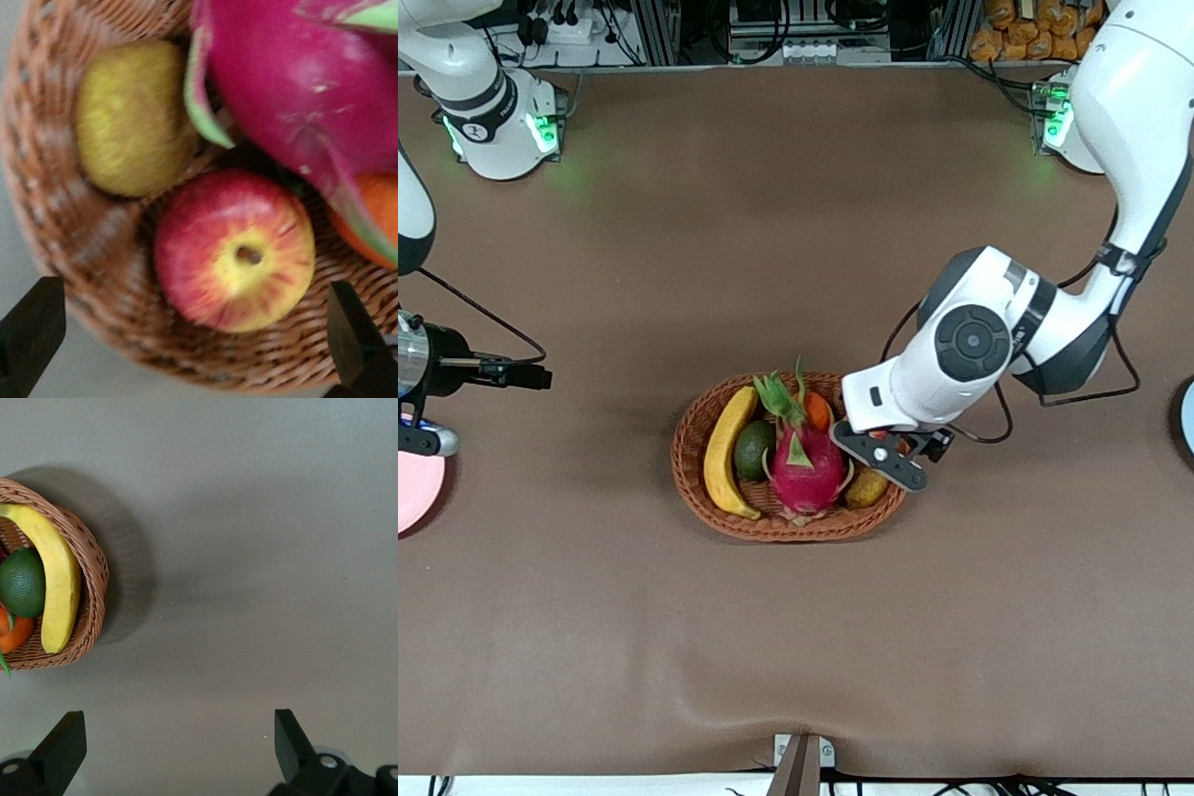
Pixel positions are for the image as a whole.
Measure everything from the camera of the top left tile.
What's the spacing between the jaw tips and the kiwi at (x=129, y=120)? 7.6 centimetres
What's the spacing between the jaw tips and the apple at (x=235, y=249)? 3.1 centimetres
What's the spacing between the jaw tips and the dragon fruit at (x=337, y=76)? 9.6 centimetres
